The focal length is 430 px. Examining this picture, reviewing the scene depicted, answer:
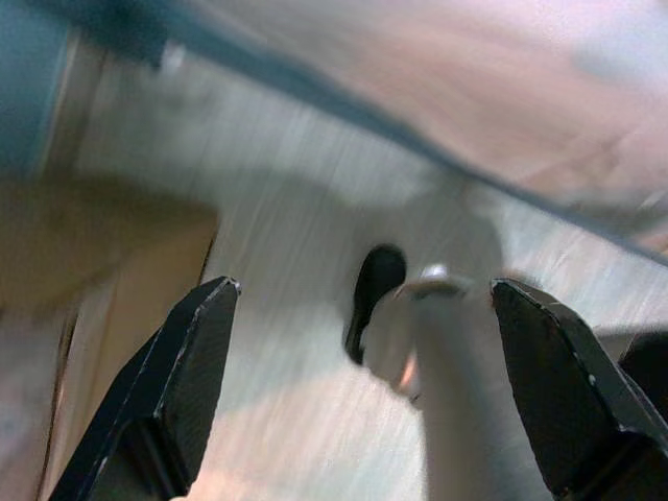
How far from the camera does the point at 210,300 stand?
93mm

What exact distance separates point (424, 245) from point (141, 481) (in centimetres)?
58.6

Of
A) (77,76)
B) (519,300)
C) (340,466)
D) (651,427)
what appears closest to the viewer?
(651,427)

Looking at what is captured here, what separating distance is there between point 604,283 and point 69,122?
31.87 inches

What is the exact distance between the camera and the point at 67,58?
53.1 centimetres

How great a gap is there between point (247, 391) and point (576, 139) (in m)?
0.574

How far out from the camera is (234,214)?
0.622 metres

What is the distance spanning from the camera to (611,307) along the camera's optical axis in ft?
2.151

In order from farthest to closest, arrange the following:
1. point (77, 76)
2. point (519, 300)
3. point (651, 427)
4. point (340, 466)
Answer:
point (340, 466) > point (77, 76) > point (519, 300) > point (651, 427)

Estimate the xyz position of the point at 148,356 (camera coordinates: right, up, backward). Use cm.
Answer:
(-3.3, -2.0, -7.6)

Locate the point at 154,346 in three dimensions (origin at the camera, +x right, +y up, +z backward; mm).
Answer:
(-33, -18, -78)

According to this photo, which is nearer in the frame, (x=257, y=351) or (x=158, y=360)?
(x=158, y=360)

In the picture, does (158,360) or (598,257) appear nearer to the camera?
(158,360)

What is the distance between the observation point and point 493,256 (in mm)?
638

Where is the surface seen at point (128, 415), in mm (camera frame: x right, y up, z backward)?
(-32, -26, -65)

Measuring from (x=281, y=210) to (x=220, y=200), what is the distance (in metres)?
0.088

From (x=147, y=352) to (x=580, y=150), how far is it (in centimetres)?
29.1

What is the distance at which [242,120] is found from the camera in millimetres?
606

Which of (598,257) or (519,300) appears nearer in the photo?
(519,300)

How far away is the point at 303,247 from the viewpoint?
0.631 m

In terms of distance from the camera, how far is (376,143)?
24.10 inches

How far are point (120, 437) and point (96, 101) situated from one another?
65.4 centimetres

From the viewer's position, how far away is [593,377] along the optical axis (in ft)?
0.238
